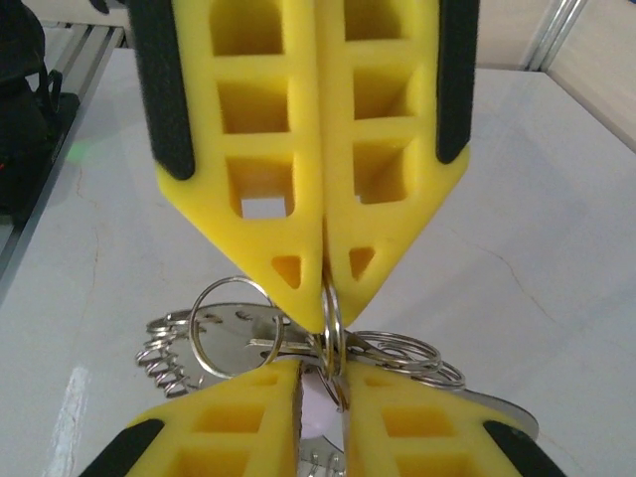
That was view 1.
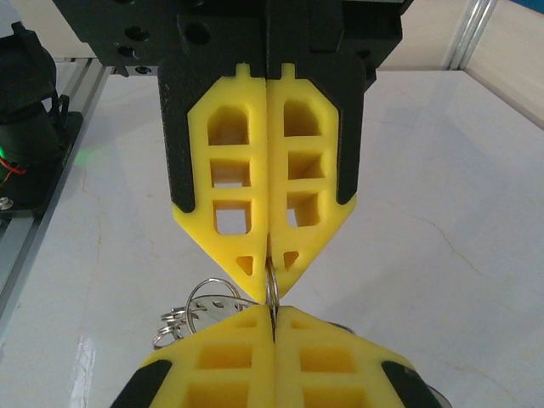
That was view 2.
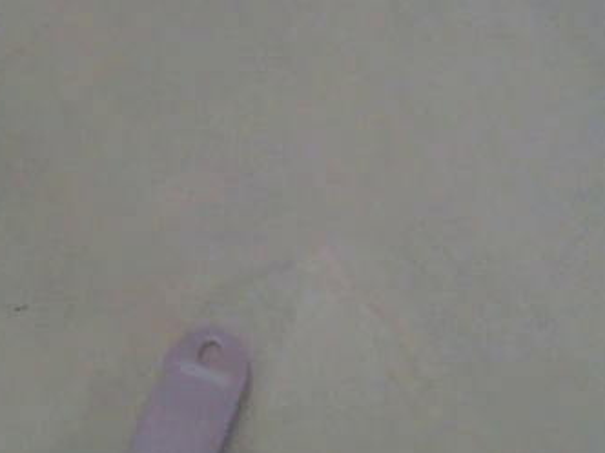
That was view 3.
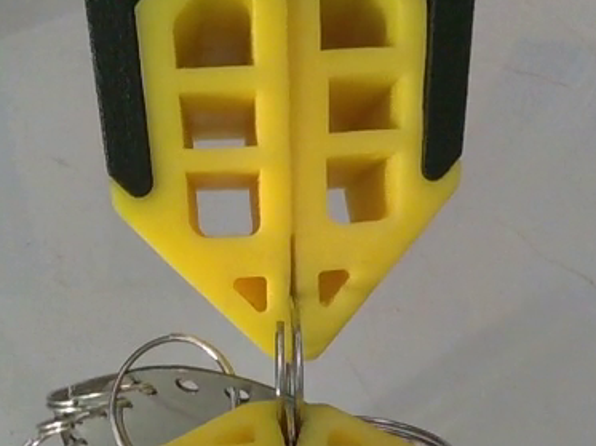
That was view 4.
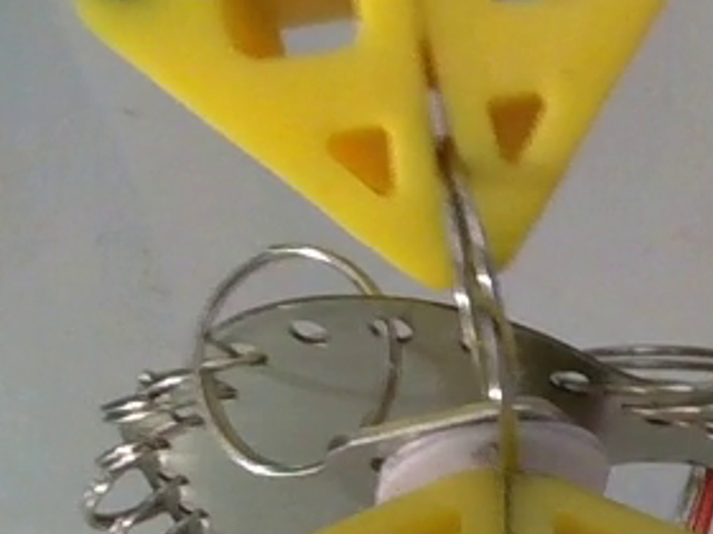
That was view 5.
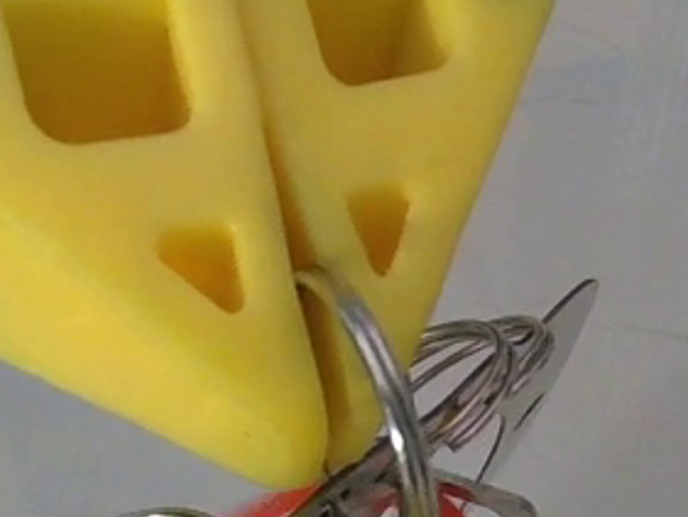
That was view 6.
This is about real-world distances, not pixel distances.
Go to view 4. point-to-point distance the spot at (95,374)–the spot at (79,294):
4.4 cm
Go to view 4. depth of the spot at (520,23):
57.6 cm
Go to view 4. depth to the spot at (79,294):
30.5 cm
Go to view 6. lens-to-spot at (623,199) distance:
47.4 cm
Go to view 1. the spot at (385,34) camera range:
6.6 cm
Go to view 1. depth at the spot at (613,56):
59.5 cm
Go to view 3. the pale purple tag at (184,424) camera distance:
16.8 cm
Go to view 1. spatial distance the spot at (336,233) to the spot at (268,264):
1.2 cm
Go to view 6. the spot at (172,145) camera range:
6.4 cm
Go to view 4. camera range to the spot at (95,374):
28.0 cm
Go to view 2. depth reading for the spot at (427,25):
69.1 cm
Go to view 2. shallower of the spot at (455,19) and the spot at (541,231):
the spot at (541,231)
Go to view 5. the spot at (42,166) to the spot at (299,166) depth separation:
29.3 cm
